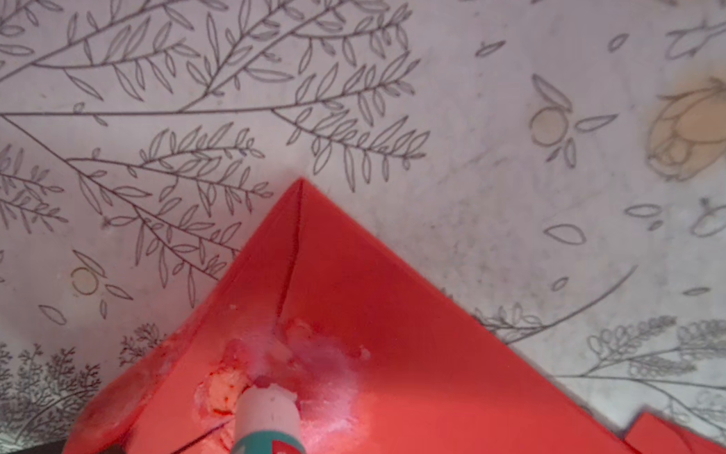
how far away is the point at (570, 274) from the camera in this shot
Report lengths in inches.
It's about 5.3 in away.
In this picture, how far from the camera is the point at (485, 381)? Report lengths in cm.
I'd say 13.7 cm.
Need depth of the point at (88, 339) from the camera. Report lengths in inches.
Looks like 4.3 in.
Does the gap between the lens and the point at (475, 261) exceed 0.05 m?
Yes.
